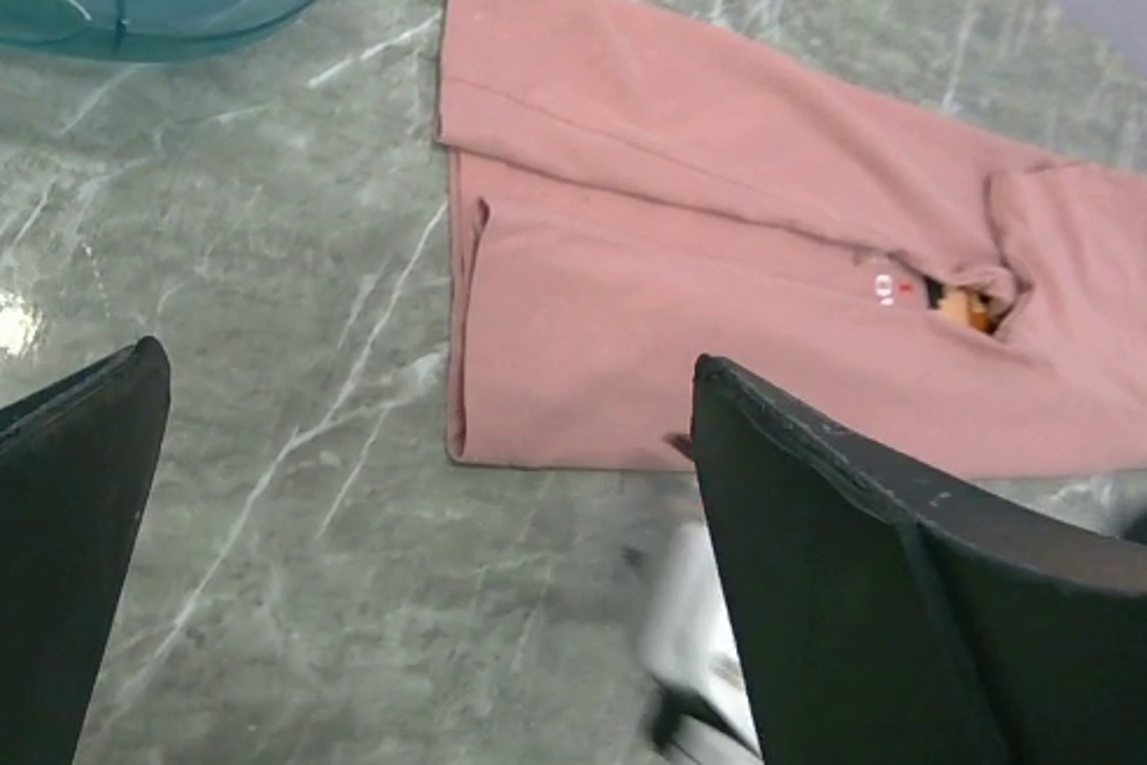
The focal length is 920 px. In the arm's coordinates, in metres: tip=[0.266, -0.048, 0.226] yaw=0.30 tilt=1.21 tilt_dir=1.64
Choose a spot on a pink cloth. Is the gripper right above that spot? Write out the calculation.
Pink cloth: at (677, 197)
Where the gripper would land: (146, 443)
Error right in the image ≈ 0.248 m
Error up in the image ≈ 0.135 m
Image right, in the arm's axes = (cos(yaw), sin(yaw)) = (cos(0.30), sin(0.30)) = (0.955, 0.296)
Image up, in the arm's axes = (-sin(yaw), cos(yaw)) = (-0.296, 0.955)
Move = error right * image right + error up * image up = 0.248 * (0.955, 0.296) + 0.135 * (-0.296, 0.955) = (0.197, 0.202) m
Target = tip + move = (0.266, -0.048) + (0.197, 0.202) = (0.463, 0.154) m
Distance to move = sqrt(0.197^2 + 0.202^2) = 0.282 m
Lined up (within 0.02 m)? 0.282 >= 0.02, so no
